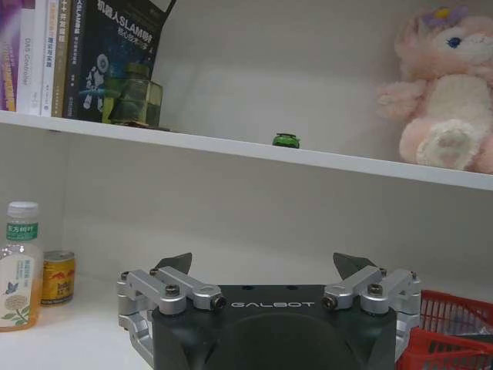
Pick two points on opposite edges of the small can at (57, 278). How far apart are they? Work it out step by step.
True span ≈ 9.9 cm
Edges: (56, 304), (60, 251)
Apparent span = sqrt((60 - 56)^2 + (304 - 251)^2) = 53 px
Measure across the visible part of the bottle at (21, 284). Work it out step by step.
True span ≈ 20.5 cm
Edges: (21, 202), (21, 329)
Apparent span = 329 - 202 = 127 px
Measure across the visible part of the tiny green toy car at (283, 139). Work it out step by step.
True span ≈ 3.7 cm
Edges: (274, 138), (299, 141)
Apparent span = sqrt((299 - 274)^2 + (141 - 138)^2) = 25 px
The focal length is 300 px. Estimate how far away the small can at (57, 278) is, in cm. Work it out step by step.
Distance from the camera = focal length * true span / apparent span = 300 * 9.9 / 53 = 56.0 cm
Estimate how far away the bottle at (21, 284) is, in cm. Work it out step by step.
Distance from the camera = focal length * true span / apparent span = 300 * 20.5 / 127 = 48.4 cm
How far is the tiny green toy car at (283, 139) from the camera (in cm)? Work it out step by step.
Distance from the camera = focal length * true span / apparent span = 300 * 3.7 / 25 = 44.4 cm
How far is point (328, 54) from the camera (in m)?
0.586
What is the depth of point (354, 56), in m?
0.579
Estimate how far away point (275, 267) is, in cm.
63.8
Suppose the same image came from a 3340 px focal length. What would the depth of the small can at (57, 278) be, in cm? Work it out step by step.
Distance from the camera = focal length * true span / apparent span = 3340 * 9.9 / 53 = 623.9 cm
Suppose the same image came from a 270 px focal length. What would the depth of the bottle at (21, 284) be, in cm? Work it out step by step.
Distance from the camera = focal length * true span / apparent span = 270 * 20.5 / 127 = 43.6 cm
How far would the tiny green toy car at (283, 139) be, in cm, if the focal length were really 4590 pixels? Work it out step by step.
Distance from the camera = focal length * true span / apparent span = 4590 * 3.7 / 25 = 679.3 cm
